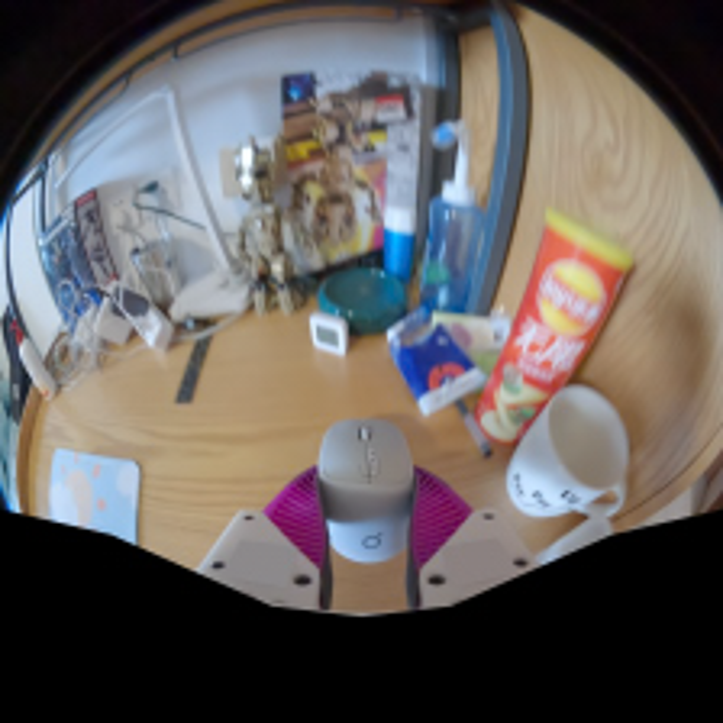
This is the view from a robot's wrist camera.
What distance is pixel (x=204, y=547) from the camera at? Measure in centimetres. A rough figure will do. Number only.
17
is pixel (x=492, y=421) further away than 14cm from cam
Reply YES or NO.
YES.
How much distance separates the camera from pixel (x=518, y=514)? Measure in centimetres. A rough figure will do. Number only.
20
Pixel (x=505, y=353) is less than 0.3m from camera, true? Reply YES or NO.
YES.
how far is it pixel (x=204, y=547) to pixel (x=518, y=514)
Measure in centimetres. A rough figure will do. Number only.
28
